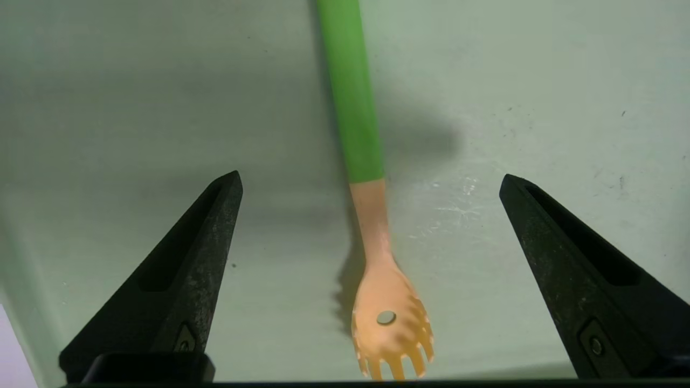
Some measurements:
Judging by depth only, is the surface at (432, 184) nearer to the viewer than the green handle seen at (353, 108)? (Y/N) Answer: N.
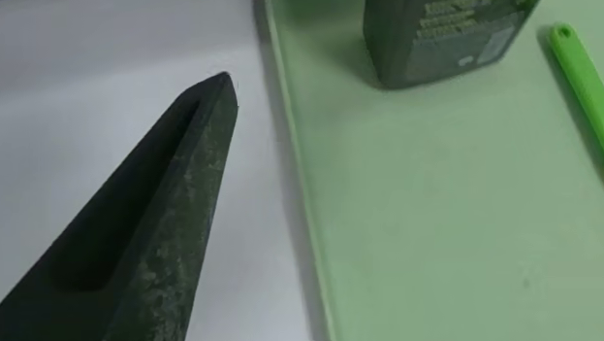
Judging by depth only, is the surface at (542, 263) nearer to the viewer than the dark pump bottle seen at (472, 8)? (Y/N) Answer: N.
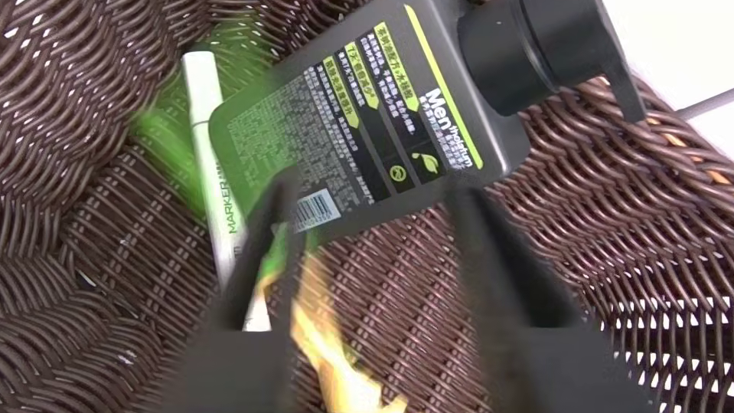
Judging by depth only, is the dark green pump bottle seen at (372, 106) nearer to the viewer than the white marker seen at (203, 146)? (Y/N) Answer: Y.
